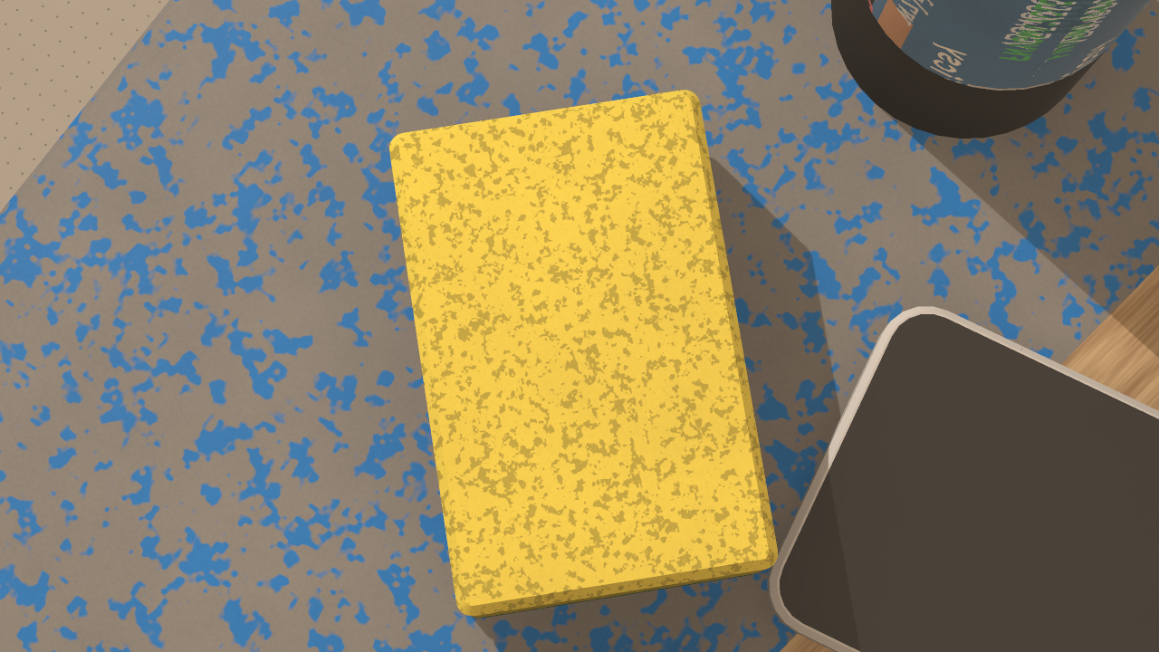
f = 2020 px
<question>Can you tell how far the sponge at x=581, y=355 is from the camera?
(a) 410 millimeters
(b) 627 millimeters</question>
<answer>(a) 410 millimeters</answer>
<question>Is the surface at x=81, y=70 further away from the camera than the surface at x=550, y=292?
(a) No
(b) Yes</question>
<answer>(b) Yes</answer>
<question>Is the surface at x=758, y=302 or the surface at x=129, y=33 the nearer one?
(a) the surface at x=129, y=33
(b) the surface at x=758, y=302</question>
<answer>(b) the surface at x=758, y=302</answer>
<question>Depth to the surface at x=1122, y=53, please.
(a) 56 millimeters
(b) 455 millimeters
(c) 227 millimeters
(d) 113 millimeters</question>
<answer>(b) 455 millimeters</answer>
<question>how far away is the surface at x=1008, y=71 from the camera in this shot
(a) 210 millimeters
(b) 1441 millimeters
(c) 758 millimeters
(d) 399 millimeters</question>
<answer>(d) 399 millimeters</answer>
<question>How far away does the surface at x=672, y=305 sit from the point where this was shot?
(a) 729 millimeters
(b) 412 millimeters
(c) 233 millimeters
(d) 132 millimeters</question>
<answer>(b) 412 millimeters</answer>
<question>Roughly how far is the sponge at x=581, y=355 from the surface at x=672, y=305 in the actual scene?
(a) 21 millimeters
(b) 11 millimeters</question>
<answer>(a) 21 millimeters</answer>
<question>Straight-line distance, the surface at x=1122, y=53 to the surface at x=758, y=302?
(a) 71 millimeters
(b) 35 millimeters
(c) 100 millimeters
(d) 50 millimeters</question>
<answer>(c) 100 millimeters</answer>
